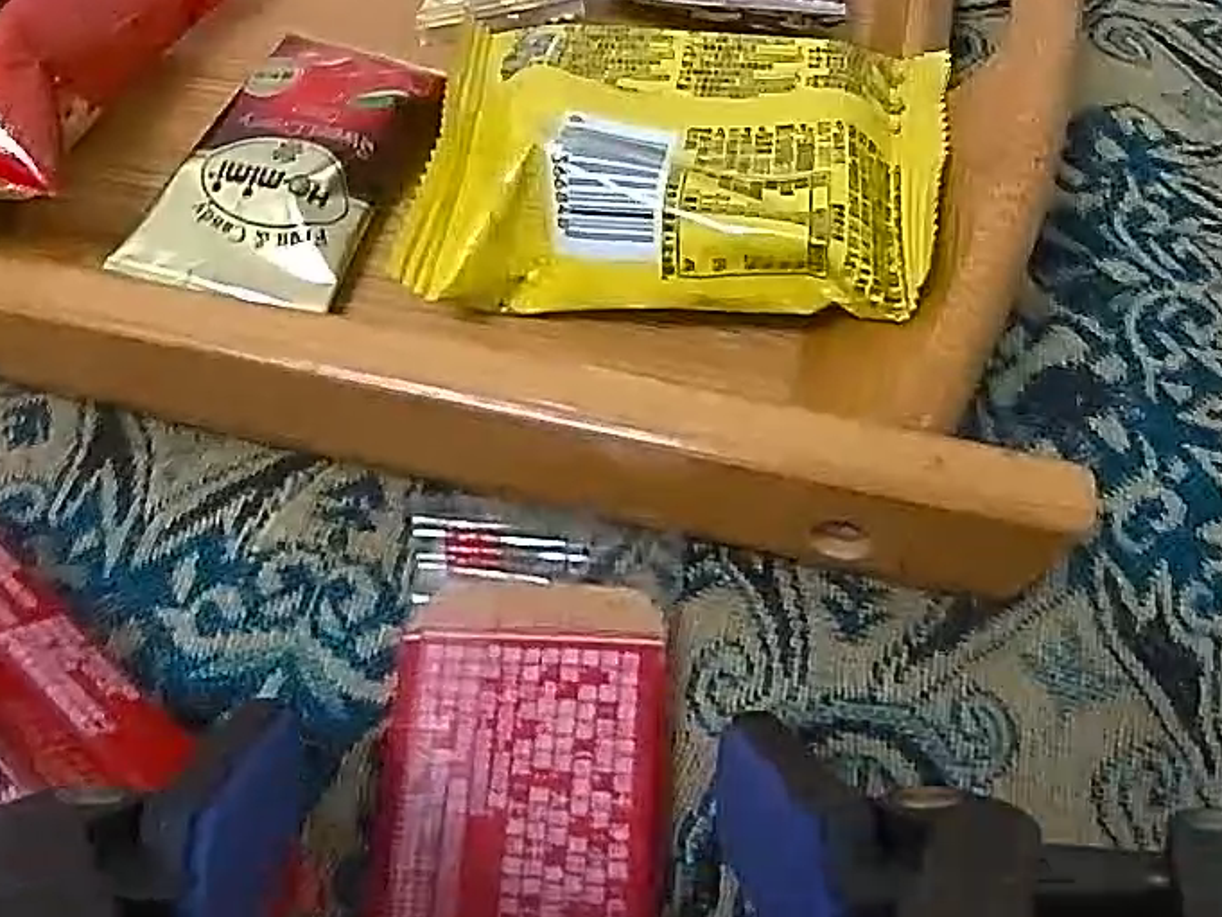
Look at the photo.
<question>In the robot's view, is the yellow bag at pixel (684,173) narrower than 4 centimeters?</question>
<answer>no</answer>
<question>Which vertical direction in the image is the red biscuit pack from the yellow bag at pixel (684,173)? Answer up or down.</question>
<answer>down</answer>
